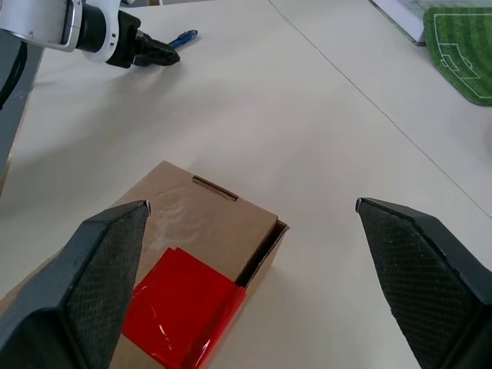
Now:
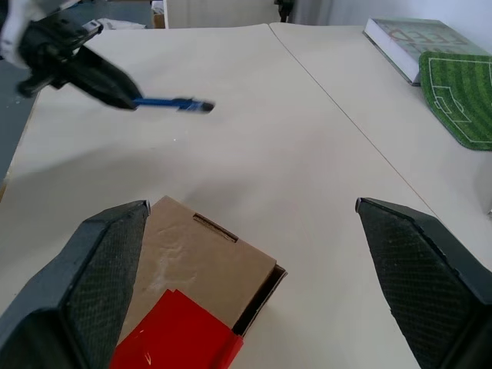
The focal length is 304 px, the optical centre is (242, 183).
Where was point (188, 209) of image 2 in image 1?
[187, 172]
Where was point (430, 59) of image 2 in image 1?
[435, 15]
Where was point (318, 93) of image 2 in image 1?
[318, 59]
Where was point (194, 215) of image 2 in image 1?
[193, 177]
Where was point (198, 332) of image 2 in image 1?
[201, 285]
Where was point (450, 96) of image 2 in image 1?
[457, 53]
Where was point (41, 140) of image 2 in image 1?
[41, 121]
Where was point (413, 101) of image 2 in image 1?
[418, 61]
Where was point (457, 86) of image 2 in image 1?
[465, 42]
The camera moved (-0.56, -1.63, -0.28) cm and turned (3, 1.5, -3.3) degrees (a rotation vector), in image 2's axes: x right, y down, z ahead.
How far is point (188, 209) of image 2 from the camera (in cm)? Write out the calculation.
Same point in image 1: (187, 172)
Lens distortion: small
With the camera's turn undone = (187, 172) rotated by (-3, -1.5, 3.3) degrees = (179, 185)
Shift in y = 185 - 209 = -24 px
Pixels from centre = 185 - 183 = 2 px
Depth = (focal length * move down - pixels from centre * move ahead) / shift = (304 * (-1.63) - 2 * (-0.28)) / (-24) = (-495.52 - (-0.56)) / (-24) = -494.96 / (-24) = 20.6 cm
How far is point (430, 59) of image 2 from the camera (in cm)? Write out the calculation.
Same point in image 1: (435, 15)
Lens distortion: small
With the camera's turn undone = (435, 15) rotated by (-3, -1.5, 3.3) degrees = (428, 48)
Shift in y = 48 - 59 = -11 px
Pixels from centre = 48 - 183 = -135 px
Depth = (focal length * move down - pixels from centre * move ahead) / shift = (304 * (-1.63) - (-135) * (-0.28)) / (-11) = (-495.52 - 37.8) / (-11) = -533.32 / (-11) = 48.5 cm
